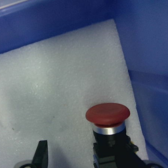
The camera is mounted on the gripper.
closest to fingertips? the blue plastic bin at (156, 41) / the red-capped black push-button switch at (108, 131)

red-capped black push-button switch

